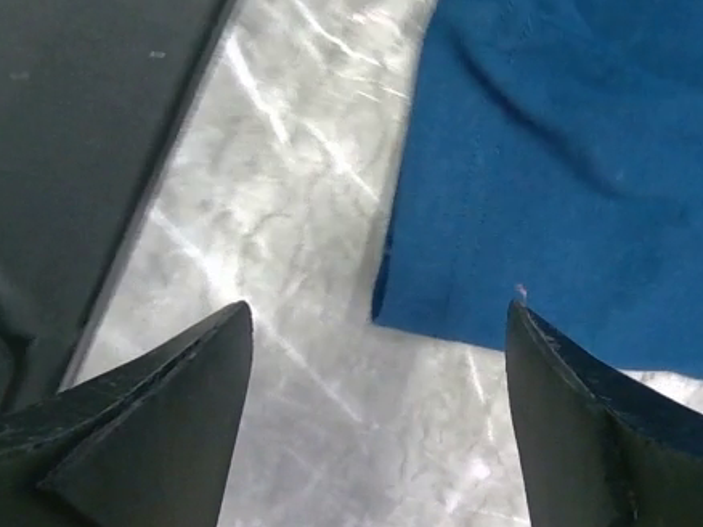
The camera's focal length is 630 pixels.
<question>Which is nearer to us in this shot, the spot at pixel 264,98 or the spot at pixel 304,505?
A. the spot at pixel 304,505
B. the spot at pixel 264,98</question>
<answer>B. the spot at pixel 264,98</answer>
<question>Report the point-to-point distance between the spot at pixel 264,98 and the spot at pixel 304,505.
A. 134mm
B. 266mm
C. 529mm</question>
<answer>A. 134mm</answer>
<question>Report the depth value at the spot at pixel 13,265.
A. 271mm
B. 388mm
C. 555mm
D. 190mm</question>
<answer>D. 190mm</answer>
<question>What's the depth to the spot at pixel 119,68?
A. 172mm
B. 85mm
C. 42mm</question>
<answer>A. 172mm</answer>
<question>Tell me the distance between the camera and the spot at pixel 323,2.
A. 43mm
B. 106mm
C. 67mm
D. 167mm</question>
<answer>D. 167mm</answer>
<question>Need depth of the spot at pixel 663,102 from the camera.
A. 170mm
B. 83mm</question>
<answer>A. 170mm</answer>
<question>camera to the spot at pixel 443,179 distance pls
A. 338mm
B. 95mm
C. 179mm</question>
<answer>C. 179mm</answer>
